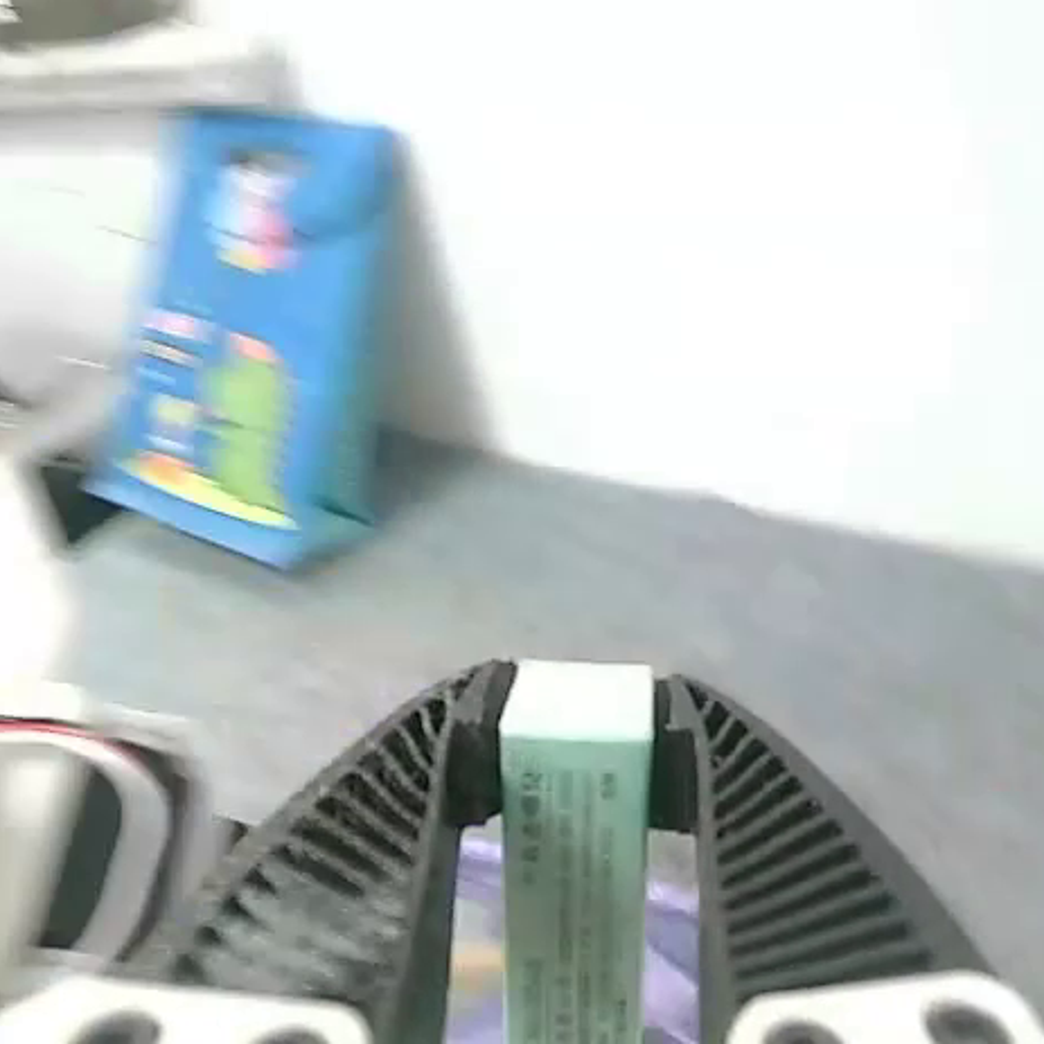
Question: In the real world, how long is the blue box located at (x=255, y=334) (cm)? Round it.
Answer: ~28 cm

Question: how far apart the green box located at (x=569, y=866) and the blue box located at (x=255, y=334)
[cm] Round it.
Answer: ~61 cm

Question: Which is farther away in this picture, the blue box located at (x=255, y=334) or the green box located at (x=569, y=866)?
Answer: the blue box

